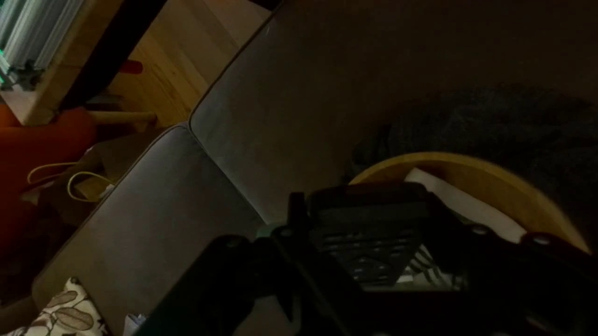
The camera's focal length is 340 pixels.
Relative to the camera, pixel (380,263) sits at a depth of 6.8 in.
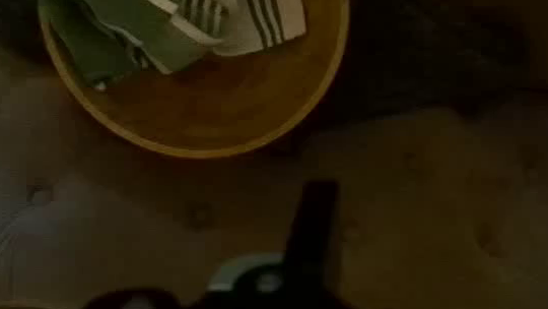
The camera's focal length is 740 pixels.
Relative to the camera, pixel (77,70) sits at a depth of 29.6 in.
